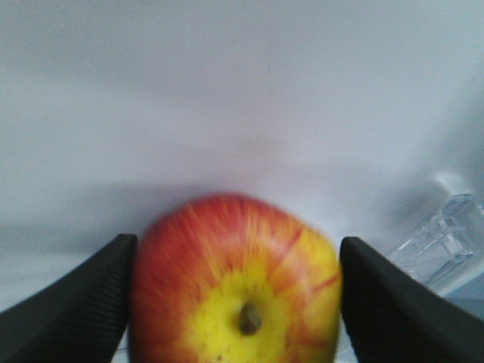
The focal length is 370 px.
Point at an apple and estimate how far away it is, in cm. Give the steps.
Location: (236, 281)
Edges: (132, 278), (341, 278)
Size in pixels = 341 - 132 = 209 px
Physical size ≈ 5.8 cm
Depth = focal length × physical size / size in pixels = 370 × 5.8 / 209 = 10.3 cm
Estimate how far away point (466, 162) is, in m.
0.177
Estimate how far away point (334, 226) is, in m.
0.201
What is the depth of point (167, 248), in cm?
10.1
